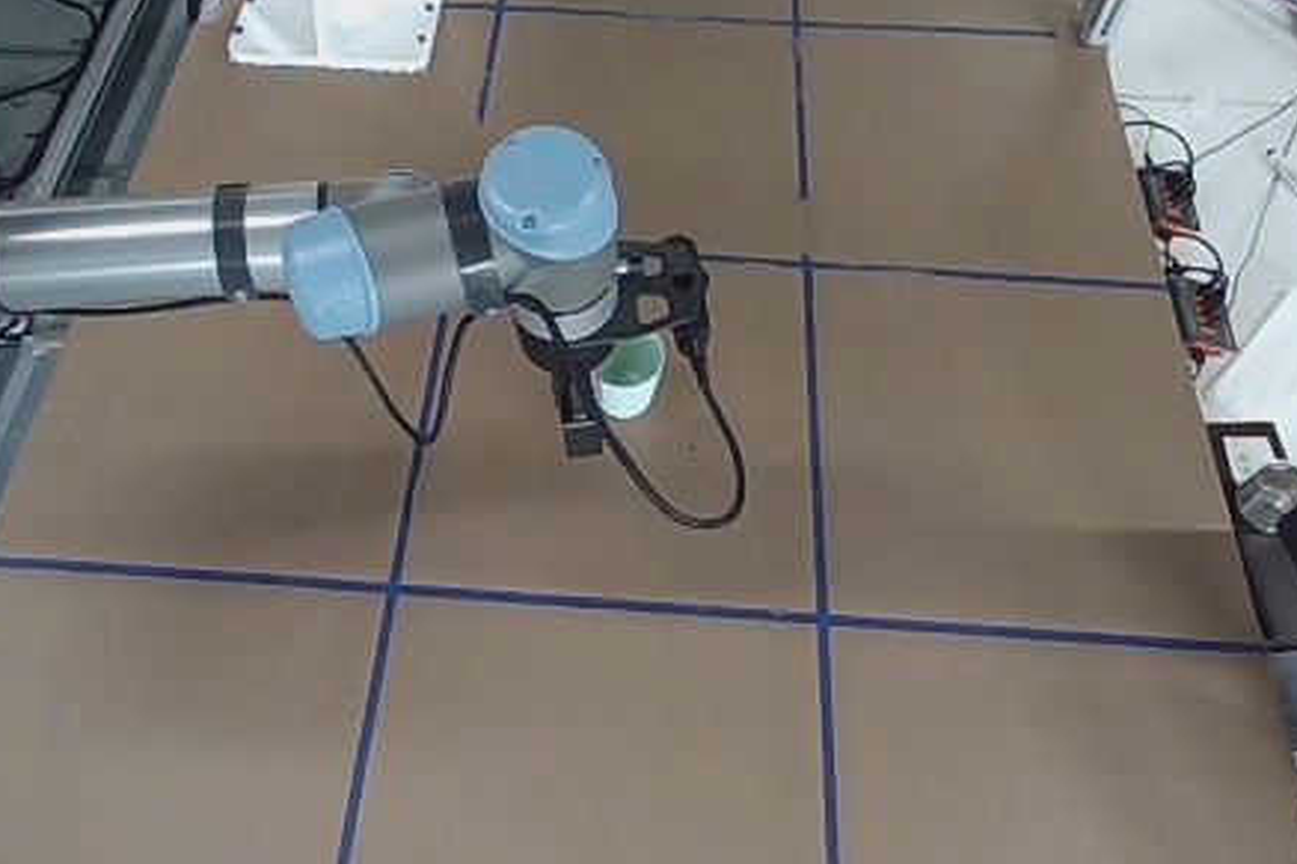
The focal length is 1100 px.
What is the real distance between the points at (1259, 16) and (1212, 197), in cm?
39.7
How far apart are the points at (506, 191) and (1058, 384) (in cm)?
77.7
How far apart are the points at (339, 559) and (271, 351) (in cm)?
25.3
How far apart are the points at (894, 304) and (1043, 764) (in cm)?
47.9
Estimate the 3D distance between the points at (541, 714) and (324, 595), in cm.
23.1
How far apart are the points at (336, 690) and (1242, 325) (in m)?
1.106
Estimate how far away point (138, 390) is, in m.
1.146
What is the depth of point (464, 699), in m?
0.966
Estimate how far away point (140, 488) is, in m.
1.082
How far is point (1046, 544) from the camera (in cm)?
105.0
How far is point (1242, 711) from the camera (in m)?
0.960
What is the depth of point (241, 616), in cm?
100.8
